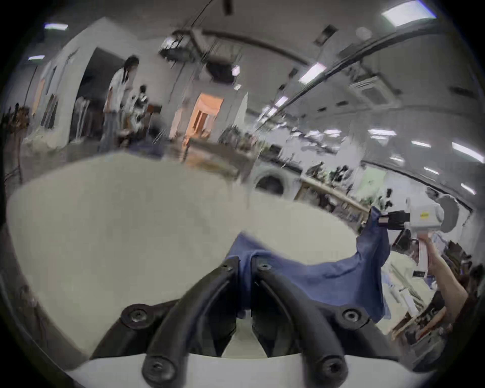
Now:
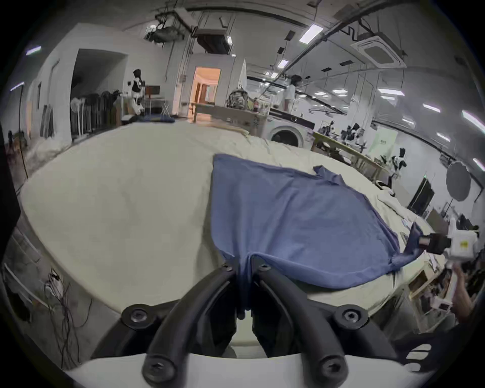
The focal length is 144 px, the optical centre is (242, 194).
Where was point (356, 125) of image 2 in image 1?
[345, 166]
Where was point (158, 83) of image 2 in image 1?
[160, 103]
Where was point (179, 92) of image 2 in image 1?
[179, 116]
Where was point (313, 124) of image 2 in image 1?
[301, 170]
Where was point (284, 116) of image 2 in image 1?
[272, 160]
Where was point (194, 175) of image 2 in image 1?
[163, 243]
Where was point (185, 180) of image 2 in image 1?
[153, 248]
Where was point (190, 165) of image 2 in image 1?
[161, 228]
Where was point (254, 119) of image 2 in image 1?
[244, 160]
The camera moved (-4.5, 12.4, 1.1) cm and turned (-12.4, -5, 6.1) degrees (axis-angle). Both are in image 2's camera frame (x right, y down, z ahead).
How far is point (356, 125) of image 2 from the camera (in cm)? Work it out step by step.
In image 1: (345, 166)
Lens distortion: too large to triangulate
Estimated depth ≈ 319.9 cm
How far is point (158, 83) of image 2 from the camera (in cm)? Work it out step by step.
In image 1: (160, 103)
Lens distortion: too large to triangulate
Estimated depth ≈ 387.5 cm
